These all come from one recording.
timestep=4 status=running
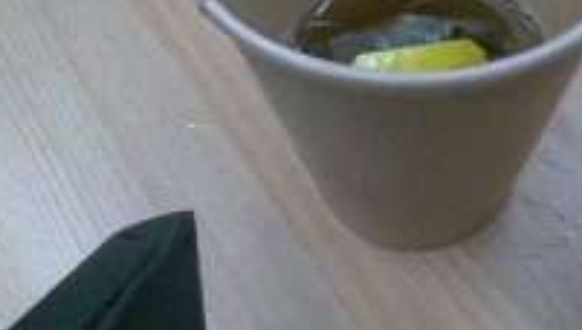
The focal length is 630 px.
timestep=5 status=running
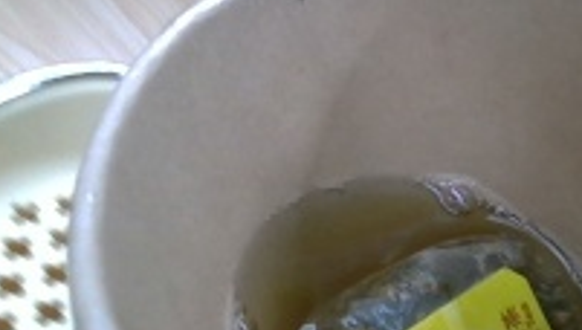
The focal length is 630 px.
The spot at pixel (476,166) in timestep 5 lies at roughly 15 centimeters from the camera.
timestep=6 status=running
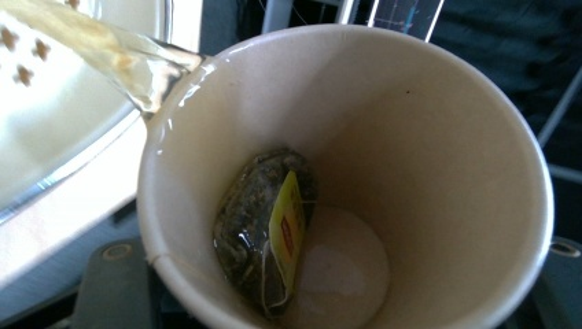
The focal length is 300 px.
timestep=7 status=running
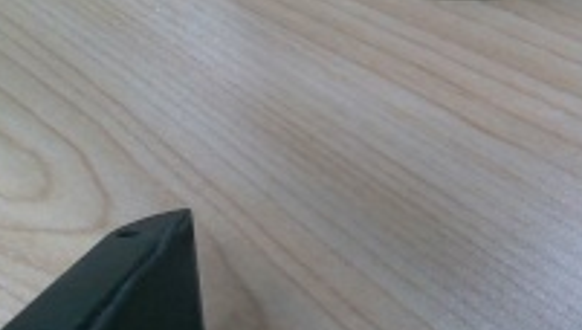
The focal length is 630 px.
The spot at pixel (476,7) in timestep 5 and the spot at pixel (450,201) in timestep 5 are 5 centimeters apart.
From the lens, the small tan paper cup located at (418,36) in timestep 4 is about 13 centimeters away.
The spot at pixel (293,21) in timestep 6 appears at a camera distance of 186 centimeters.
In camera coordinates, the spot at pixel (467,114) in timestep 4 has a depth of 9 centimeters.
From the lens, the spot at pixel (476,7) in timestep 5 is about 11 centimeters away.
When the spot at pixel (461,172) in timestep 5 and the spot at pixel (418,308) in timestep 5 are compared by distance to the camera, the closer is the spot at pixel (418,308) in timestep 5.
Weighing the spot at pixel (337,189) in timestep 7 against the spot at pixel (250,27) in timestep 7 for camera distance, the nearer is the spot at pixel (337,189) in timestep 7.
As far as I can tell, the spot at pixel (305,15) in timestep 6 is 180 centimeters from the camera.
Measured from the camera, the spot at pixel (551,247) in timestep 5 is 14 centimeters away.
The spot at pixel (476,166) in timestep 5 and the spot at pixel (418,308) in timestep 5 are 5 centimeters apart.
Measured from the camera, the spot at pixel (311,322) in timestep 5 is 12 centimeters away.
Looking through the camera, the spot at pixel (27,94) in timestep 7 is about 14 centimeters away.
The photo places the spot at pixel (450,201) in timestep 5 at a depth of 15 centimeters.
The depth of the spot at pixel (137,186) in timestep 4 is 18 centimeters.
